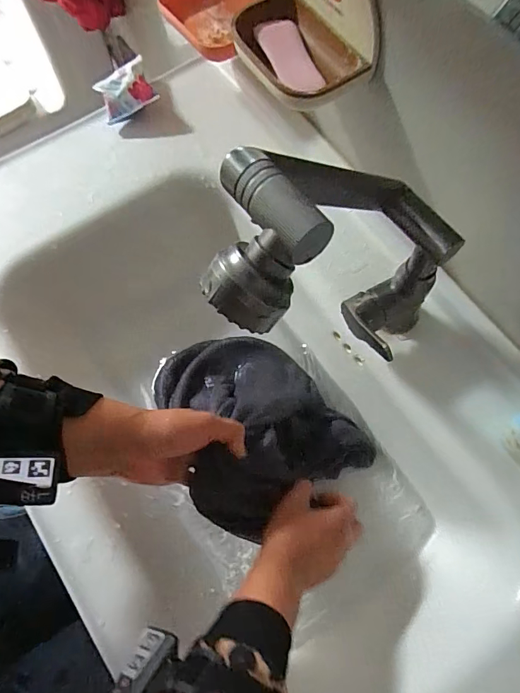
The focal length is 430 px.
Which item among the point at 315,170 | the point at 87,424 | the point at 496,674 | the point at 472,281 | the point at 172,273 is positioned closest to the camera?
the point at 315,170

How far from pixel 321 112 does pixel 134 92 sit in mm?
245

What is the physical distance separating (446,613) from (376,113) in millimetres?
550

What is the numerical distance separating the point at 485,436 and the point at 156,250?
0.451 meters

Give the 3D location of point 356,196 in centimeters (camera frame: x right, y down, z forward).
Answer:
(7.0, -10.7, 32.1)

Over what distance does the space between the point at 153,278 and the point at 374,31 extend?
1.154 feet

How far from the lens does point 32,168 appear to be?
1.869 feet

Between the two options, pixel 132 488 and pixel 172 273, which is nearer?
pixel 132 488

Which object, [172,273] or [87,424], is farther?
[172,273]

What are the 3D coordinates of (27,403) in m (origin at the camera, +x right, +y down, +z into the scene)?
(-0.167, 0.043, 0.303)

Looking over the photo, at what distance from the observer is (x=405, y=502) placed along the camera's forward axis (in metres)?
0.516

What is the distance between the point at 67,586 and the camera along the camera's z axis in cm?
37.7

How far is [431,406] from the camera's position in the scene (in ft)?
1.490

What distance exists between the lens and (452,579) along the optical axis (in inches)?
17.62

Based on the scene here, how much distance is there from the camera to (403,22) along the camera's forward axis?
1.291 ft

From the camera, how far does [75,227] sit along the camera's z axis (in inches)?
21.54

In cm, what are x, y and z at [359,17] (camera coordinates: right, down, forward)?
(8.7, -28.6, 40.2)

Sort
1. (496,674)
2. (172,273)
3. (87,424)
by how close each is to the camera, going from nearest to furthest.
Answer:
(87,424) < (496,674) < (172,273)

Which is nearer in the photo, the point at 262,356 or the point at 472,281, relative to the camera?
the point at 262,356

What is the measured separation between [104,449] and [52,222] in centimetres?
34.0

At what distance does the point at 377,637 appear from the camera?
42.7 cm

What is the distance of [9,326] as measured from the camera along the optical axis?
20.30 inches

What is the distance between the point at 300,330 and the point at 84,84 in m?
0.929
